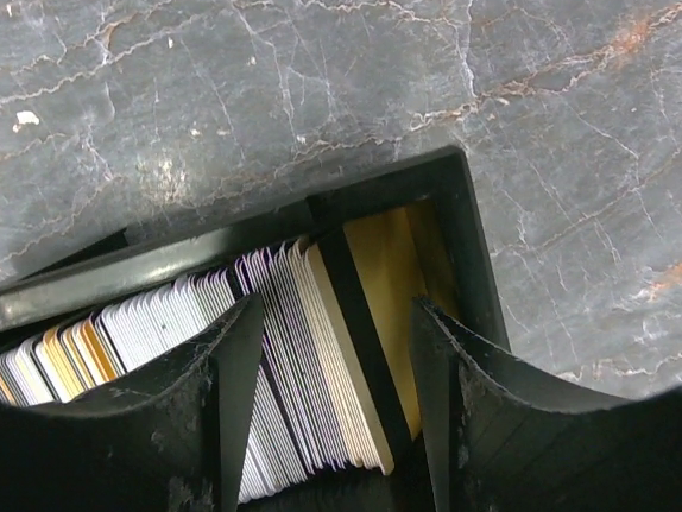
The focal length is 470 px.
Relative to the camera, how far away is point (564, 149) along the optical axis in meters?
0.18

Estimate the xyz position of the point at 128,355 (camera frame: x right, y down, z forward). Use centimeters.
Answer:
(-7.0, 3.3, 15.3)

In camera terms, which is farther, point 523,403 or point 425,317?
point 425,317

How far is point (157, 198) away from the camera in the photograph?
186mm

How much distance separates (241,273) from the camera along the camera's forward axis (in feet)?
0.47

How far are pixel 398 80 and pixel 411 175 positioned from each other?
81 millimetres

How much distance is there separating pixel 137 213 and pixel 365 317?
4.10 inches

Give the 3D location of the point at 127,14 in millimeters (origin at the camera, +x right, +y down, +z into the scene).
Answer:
(-78, -89, 168)

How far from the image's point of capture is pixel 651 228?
19.4 centimetres

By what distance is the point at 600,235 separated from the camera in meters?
0.20

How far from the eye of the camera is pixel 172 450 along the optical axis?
0.07m

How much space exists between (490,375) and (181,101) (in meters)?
0.15

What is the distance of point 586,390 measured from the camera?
0.08 metres

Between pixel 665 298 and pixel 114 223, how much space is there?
238 mm

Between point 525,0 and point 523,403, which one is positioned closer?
point 523,403

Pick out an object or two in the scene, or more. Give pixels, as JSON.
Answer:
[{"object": "black tray", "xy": [472, 248]}]

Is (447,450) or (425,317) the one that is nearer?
(447,450)

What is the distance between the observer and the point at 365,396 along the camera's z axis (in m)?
0.16
